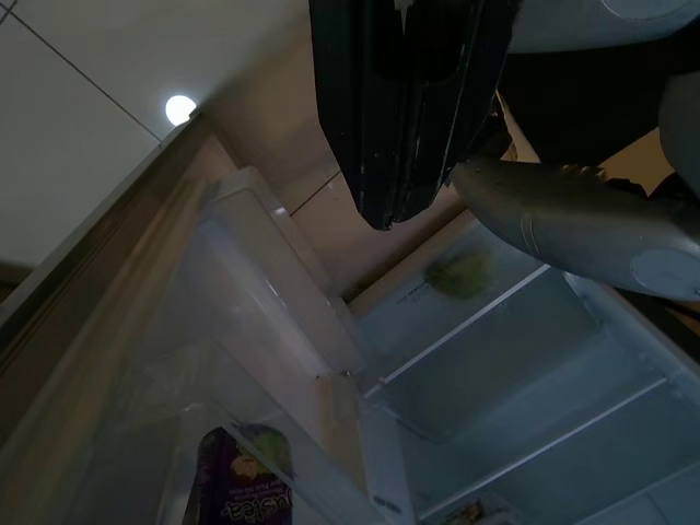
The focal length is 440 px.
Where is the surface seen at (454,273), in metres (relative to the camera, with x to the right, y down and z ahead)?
(0.179, 0.007, 0.731)

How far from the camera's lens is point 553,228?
408mm

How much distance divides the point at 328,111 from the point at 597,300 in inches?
23.71

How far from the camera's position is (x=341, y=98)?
0.239 ft

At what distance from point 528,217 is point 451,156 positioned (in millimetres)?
389

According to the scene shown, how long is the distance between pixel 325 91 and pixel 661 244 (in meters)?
0.349

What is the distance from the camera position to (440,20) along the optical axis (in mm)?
66

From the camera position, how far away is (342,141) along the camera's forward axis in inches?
3.20

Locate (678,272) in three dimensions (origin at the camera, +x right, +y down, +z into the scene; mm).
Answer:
(249, 2, 321)

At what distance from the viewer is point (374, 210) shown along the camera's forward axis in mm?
100

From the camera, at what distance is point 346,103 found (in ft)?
0.240

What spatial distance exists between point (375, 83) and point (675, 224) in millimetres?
346

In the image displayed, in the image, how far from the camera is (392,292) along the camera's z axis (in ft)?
2.469

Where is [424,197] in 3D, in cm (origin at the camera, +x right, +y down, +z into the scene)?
(1.6, -1.6, 9.4)

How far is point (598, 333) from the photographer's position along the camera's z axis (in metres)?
0.606

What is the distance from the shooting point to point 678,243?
31.5 centimetres

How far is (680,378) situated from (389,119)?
0.542 meters

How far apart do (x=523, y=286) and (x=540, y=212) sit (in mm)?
304
